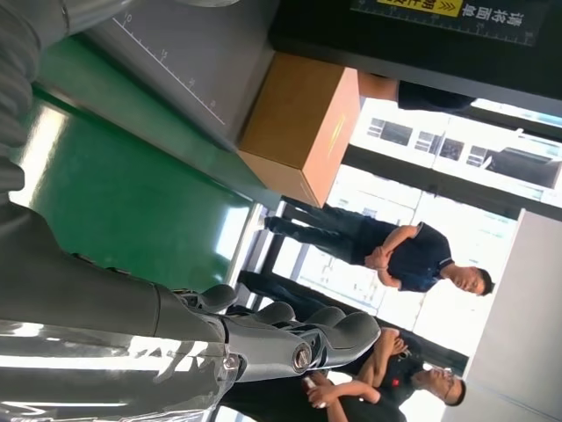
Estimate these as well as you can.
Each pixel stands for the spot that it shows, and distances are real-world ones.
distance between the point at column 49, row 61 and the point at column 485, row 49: 41.6 centimetres.
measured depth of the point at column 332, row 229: 214.3 centimetres.
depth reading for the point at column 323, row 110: 50.9 centimetres.
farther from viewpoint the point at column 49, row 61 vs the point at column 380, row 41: The point at column 380, row 41.
